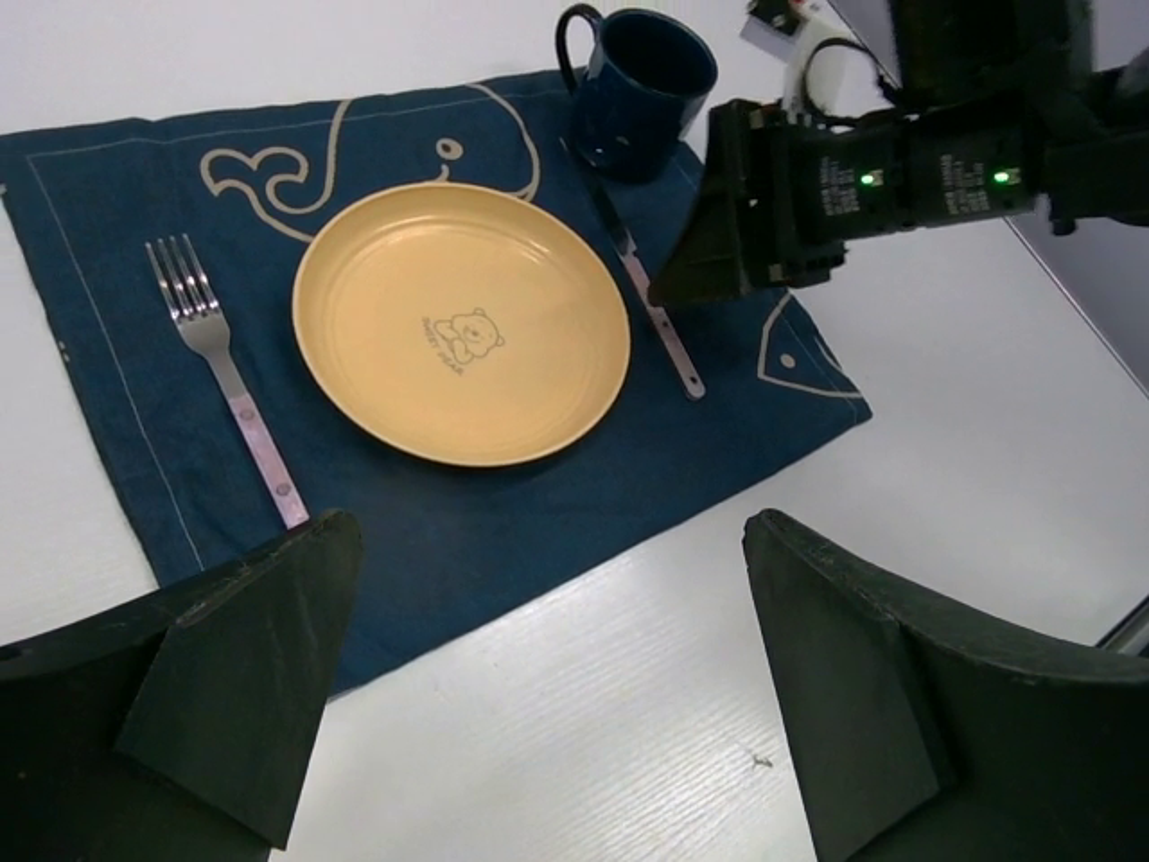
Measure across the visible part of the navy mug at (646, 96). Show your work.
True size ~ 9.9 cm
Endpoints: (571, 91), (705, 101)
Apparent size = sqrt((705 - 571)**2 + (101 - 91)**2) = 134 px
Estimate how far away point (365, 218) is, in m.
0.427
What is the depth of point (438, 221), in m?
0.454
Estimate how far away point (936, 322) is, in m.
0.581
